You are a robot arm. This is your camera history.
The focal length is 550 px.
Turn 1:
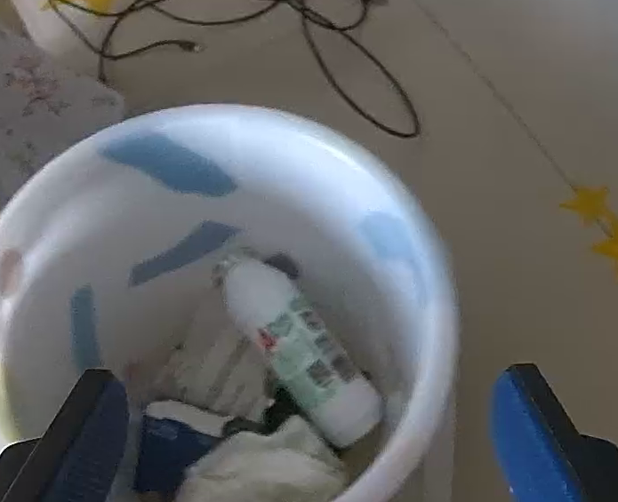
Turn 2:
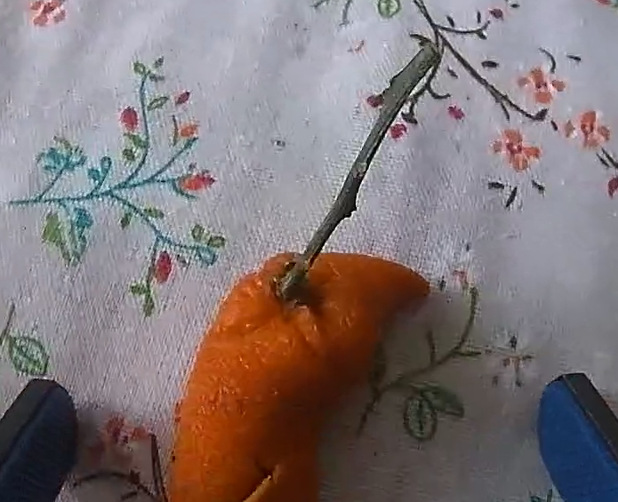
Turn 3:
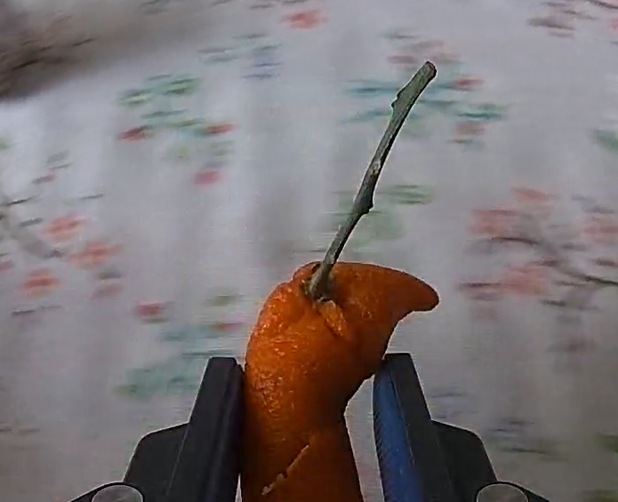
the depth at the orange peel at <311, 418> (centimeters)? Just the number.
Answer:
10.2
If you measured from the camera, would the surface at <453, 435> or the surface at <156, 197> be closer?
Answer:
surface at <453, 435>
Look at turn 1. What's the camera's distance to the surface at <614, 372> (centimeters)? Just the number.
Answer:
44.1
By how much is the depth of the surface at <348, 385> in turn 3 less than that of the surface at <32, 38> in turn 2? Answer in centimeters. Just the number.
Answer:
3.1
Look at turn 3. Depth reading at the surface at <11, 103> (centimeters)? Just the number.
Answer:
21.0
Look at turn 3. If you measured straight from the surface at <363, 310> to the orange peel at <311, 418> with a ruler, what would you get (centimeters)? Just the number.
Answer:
2.2
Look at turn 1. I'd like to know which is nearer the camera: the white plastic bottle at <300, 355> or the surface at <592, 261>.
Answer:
white plastic bottle at <300, 355>
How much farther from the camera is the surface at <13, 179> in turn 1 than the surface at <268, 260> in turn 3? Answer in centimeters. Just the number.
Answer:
15.7
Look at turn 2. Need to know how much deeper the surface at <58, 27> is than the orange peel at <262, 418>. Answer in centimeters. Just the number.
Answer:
4.1
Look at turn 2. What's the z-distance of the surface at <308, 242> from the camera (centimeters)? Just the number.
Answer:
12.5
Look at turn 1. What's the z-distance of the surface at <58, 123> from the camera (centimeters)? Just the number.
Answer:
42.7
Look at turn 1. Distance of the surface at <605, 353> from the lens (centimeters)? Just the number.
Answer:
45.0
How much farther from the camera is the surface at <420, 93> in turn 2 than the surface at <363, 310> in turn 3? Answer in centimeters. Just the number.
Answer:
2.1
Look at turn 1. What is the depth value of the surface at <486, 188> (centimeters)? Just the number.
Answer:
52.7
